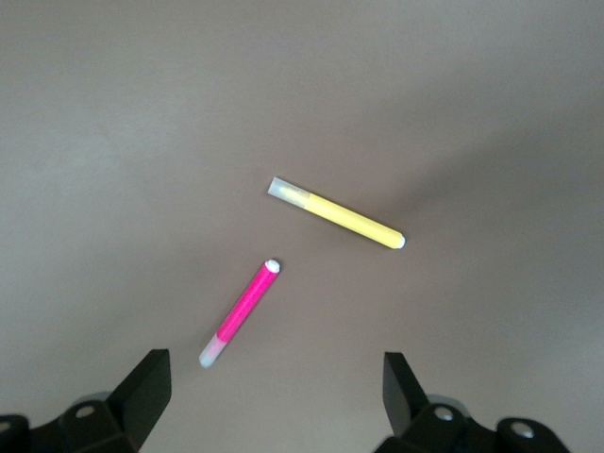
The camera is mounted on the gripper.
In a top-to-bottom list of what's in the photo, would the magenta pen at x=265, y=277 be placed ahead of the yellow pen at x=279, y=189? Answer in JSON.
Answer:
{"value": "no"}
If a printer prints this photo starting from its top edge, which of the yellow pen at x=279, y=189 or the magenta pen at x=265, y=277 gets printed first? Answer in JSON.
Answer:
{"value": "the yellow pen"}
